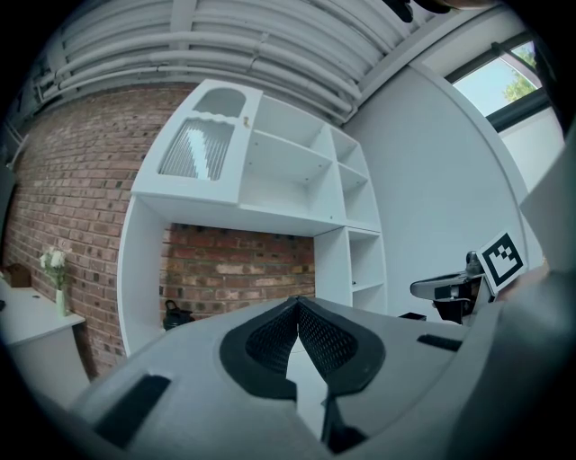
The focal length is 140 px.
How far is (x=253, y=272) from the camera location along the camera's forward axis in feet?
1.995

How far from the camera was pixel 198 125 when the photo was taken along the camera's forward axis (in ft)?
1.071

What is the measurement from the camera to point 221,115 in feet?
1.194

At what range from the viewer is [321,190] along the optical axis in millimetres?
655

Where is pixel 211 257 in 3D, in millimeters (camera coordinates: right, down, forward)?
(-355, 121, 542)

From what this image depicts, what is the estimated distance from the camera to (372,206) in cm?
68.4

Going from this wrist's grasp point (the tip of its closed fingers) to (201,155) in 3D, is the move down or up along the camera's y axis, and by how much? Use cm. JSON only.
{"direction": "up", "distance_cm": 26.5}

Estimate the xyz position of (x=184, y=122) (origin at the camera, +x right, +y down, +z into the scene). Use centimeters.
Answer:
(-34.9, -35.2, 30.6)

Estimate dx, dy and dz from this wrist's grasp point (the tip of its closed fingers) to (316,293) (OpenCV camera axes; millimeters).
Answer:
(113, 260, 520)

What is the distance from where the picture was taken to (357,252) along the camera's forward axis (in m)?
0.747

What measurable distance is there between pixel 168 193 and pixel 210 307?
486 millimetres

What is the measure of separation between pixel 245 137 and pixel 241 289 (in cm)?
61.2

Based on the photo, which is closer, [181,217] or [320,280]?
[181,217]

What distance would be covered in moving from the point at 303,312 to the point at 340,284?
475 mm

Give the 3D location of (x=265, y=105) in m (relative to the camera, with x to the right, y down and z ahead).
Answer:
(-0.133, -0.642, 0.549)

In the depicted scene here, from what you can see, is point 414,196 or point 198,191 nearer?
point 198,191

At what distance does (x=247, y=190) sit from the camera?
2.007 feet

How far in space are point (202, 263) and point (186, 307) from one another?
0.675 feet

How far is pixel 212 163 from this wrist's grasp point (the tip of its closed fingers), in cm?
39.3

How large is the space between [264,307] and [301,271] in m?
0.657

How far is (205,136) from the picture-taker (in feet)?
1.091

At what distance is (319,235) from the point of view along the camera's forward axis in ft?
2.179

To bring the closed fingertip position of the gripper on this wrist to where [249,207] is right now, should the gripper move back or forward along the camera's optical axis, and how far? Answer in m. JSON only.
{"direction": "forward", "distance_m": 0.255}

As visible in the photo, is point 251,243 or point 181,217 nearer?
point 181,217

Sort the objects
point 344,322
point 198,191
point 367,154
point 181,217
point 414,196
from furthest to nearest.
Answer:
point 367,154
point 414,196
point 181,217
point 198,191
point 344,322

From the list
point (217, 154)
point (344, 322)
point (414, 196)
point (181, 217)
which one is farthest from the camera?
point (414, 196)
